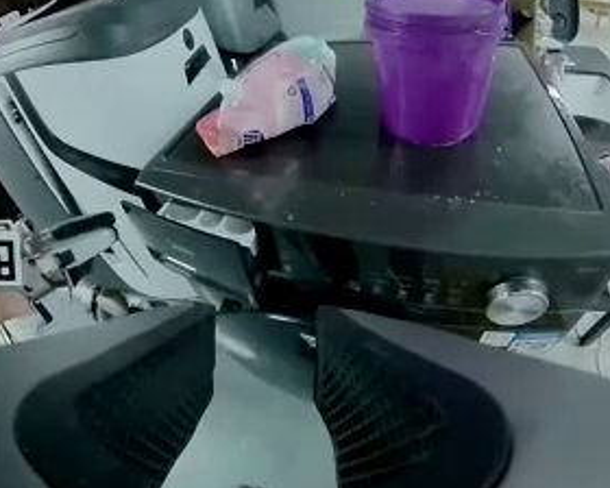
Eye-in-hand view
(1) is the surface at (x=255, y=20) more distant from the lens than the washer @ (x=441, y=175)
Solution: yes
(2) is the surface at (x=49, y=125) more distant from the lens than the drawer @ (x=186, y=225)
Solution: yes
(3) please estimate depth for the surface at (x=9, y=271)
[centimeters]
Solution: Estimated at 31.4cm.
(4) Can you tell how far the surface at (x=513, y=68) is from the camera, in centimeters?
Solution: Depth: 48.9cm.
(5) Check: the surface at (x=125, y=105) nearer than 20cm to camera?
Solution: no
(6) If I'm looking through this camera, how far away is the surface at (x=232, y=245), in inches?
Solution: About 14.9in.
